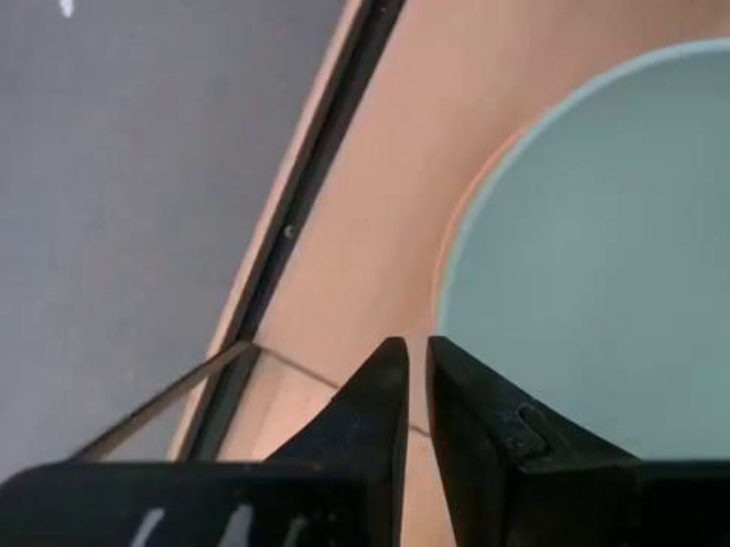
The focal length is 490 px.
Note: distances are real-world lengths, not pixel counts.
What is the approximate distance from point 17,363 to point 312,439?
4.254ft

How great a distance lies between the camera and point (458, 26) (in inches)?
8.67

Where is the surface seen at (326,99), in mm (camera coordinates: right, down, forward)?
(-20, -89, 253)

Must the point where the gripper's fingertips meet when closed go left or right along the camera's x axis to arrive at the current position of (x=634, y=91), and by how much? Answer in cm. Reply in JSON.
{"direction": "right", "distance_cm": 5.7}

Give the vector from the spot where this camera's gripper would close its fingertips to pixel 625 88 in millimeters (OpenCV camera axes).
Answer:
(54, -68, 16)

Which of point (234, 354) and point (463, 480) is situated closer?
point (463, 480)

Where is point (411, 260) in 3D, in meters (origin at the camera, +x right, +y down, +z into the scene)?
(0.023, -0.006, 0.240)

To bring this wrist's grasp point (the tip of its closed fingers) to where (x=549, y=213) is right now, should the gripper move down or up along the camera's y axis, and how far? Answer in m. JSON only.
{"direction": "up", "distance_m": 0.038}

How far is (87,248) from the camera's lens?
1013mm

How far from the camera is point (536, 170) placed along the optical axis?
131 mm

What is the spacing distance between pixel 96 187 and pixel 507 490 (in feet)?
3.591

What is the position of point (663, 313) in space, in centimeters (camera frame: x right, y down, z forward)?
(10.5, 1.4, 16.9)

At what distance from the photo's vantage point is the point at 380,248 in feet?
0.794

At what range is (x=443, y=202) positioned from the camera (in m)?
0.233

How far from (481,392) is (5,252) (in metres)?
1.251

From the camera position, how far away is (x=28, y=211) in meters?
1.024

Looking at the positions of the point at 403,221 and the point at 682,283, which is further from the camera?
the point at 403,221

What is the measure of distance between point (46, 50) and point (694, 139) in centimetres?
114.7

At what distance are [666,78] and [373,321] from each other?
0.163 m

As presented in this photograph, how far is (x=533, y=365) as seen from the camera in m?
0.155

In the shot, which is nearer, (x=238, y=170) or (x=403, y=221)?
(x=403, y=221)

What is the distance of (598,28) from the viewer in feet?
0.692

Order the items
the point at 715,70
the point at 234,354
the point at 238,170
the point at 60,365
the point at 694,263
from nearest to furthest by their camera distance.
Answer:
the point at 715,70 → the point at 694,263 → the point at 234,354 → the point at 238,170 → the point at 60,365

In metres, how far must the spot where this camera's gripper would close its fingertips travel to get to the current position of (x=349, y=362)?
0.150

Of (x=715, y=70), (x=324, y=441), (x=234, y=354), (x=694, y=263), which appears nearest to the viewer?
(x=324, y=441)

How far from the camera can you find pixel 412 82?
22.8 cm

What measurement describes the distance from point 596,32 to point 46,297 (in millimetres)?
1154
